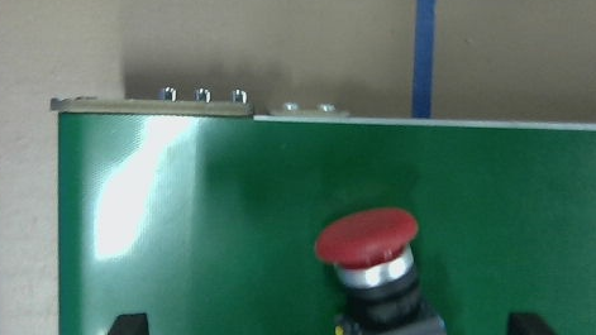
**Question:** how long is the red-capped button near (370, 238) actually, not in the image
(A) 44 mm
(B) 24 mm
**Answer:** A

